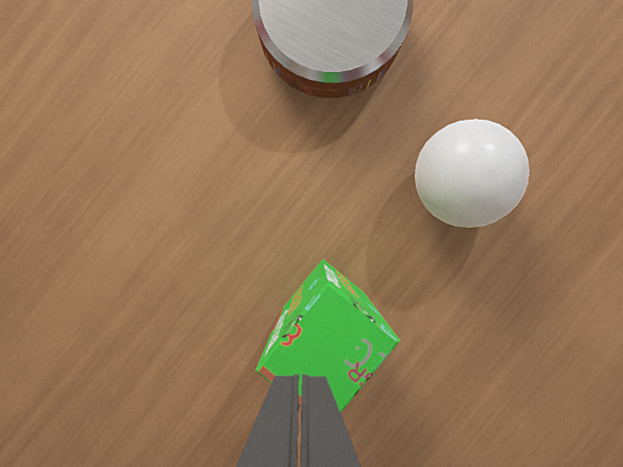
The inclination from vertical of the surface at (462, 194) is 53°.
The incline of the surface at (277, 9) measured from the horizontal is 0°.
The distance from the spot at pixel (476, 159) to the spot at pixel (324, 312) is 0.109m.
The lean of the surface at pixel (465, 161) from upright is 67°.
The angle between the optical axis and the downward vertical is 1°.
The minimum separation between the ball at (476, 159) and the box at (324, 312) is 0.057m.
